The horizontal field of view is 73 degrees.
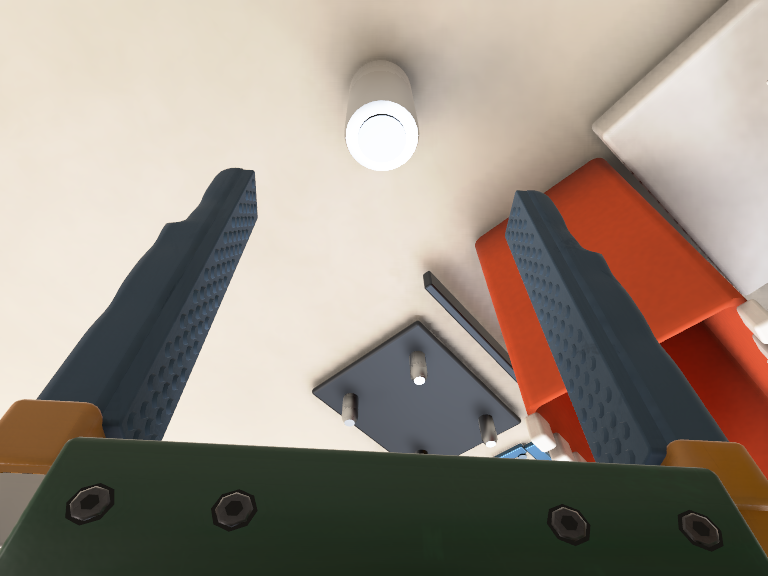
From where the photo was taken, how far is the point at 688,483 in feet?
0.209

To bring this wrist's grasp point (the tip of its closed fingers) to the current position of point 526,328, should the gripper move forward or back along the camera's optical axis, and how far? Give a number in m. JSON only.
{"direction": "forward", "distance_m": 0.156}

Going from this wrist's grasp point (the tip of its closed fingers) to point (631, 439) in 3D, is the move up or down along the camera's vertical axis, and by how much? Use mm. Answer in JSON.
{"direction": "down", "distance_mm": 52}

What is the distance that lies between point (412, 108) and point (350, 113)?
3.7 cm

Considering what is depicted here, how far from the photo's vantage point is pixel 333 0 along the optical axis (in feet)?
1.106

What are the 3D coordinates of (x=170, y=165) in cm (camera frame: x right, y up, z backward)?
(-16.5, 9.4, -39.9)

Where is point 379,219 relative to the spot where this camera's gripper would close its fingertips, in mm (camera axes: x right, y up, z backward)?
(-4, 29, -261)

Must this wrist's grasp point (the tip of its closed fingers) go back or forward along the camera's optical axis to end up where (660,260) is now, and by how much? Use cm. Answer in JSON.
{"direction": "forward", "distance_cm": 11.9}

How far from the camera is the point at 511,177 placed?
1.336ft

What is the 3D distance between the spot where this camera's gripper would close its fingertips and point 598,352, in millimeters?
87

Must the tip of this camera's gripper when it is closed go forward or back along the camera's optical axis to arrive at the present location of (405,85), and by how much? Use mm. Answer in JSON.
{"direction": "forward", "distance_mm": 164}

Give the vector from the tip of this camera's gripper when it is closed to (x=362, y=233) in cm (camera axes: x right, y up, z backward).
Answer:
(-1.8, 1.9, -26.8)

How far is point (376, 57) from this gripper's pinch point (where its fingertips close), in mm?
232

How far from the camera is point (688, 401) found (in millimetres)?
90

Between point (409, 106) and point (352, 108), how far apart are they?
0.033 metres

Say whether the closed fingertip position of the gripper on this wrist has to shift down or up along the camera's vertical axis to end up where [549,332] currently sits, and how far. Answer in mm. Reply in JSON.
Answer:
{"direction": "down", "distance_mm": 38}

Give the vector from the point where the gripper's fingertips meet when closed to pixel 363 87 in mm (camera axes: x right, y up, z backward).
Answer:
(-13, 94, -147)

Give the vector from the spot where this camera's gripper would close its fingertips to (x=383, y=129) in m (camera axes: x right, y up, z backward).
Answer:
(0.000, 0.063, -0.127)

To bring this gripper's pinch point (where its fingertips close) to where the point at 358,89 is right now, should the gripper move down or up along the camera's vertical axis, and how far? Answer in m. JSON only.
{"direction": "up", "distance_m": 0.095}

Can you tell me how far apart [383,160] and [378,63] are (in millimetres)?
88
